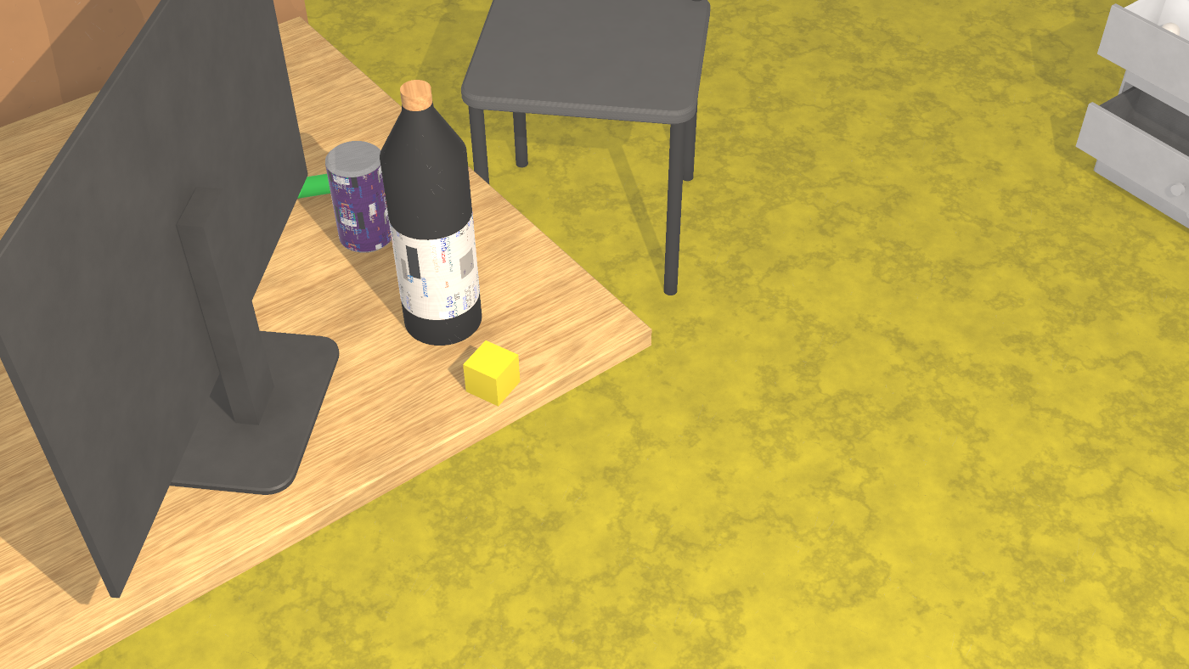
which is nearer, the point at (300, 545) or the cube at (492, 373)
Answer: cube at (492, 373)
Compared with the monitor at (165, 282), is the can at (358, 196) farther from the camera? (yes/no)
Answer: Yes.
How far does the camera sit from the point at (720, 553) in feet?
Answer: 7.6
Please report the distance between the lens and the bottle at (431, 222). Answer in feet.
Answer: 4.5
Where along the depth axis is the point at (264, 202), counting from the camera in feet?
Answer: 4.7
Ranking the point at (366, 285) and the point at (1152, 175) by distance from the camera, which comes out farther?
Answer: point at (1152, 175)
